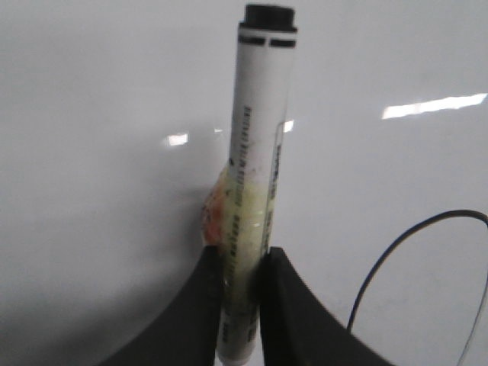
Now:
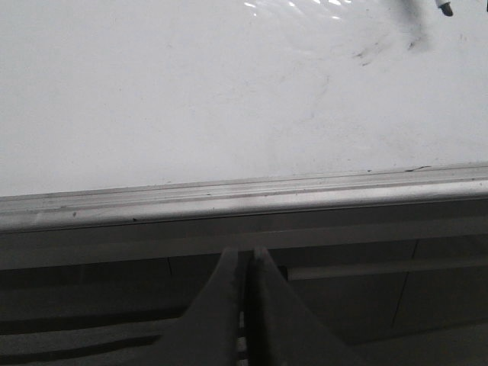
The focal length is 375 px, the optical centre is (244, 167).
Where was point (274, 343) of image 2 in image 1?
on the gripper
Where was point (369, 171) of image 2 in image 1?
out of view
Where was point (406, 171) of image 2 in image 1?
out of view
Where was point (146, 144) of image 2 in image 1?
out of view
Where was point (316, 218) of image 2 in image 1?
out of view
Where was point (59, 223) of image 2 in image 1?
out of view
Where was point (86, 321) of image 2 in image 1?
out of view
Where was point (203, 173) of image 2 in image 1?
out of view
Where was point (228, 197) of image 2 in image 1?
out of view
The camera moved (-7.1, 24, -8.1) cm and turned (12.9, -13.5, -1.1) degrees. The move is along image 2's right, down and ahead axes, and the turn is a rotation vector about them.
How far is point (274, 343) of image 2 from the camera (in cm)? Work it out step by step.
Match in image 1: it moves with the camera, so can't triangulate
Depth by eye: about 6.7 cm
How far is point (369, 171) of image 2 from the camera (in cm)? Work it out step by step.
Match in image 1: out of view, so can't triangulate
Depth by eye: about 22.2 cm
